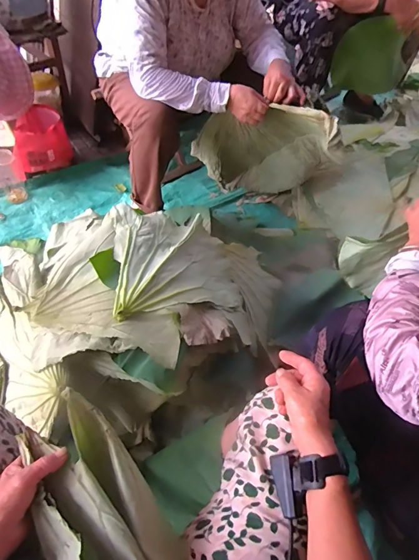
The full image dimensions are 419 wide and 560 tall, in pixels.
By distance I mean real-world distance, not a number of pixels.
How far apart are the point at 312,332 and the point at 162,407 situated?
38.2cm

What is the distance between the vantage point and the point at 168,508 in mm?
776

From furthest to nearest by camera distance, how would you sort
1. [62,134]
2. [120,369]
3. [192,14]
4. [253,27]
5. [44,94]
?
[44,94]
[62,134]
[253,27]
[192,14]
[120,369]

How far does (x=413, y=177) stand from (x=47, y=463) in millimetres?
1305

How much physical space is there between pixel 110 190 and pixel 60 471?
3.407 feet

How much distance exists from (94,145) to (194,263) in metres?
0.937

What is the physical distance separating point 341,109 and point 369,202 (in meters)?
0.706

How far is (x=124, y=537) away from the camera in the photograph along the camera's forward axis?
42.4 cm

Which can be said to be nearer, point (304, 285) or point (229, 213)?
point (304, 285)

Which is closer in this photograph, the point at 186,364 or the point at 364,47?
the point at 186,364

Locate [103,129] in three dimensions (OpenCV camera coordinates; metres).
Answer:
(-0.402, -0.569, 1.394)

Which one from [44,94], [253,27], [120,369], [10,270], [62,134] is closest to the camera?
[120,369]

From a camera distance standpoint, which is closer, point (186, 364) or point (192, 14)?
point (186, 364)

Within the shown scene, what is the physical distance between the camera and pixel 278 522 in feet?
1.464

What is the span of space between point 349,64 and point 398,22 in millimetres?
175

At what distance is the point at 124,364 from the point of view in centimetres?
67.7

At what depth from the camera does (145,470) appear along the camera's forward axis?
2.655ft

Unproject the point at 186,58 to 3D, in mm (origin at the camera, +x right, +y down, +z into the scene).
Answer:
(-58, -564, 938)

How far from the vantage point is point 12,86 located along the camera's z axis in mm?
1132

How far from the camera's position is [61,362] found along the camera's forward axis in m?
0.648

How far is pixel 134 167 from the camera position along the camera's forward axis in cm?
100.1

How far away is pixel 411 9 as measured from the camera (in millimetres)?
1177

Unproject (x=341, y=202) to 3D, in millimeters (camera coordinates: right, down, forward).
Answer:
(466, -274, 1302)
